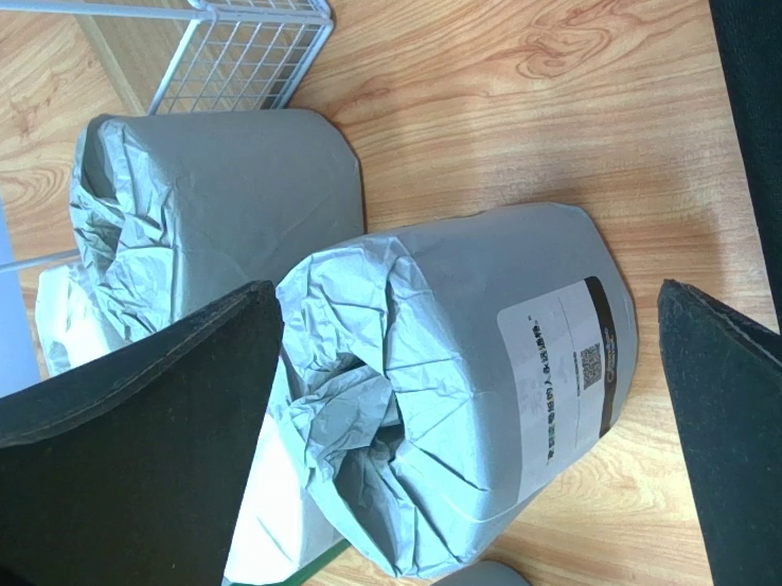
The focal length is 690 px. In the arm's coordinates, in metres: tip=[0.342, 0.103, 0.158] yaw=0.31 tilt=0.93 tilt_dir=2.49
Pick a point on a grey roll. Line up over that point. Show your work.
Grey roll: at (461, 355)
Where the gripper would land: (697, 210)
Offset right in the image ≈ -0.030 m
Offset up in the image ≈ -0.032 m
Image right, in the arm's axes = (cos(yaw), sin(yaw)) = (cos(0.31), sin(0.31)) = (0.952, 0.305)
Image up, in the arm's axes = (-sin(yaw), cos(yaw)) = (-0.305, 0.952)
Move = offset right * image right + offset up * image up = -0.030 * (0.952, 0.305) + (-0.032) * (-0.305, 0.952) = (-0.019, -0.040) m
Target = tip + move = (0.342, 0.103) + (-0.019, -0.040) = (0.323, 0.063) m
Distance to move = sqrt((-0.019)^2 + (-0.040)^2) = 0.044 m
Already lined up (within 0.02 m)? 0.044 >= 0.02, so no
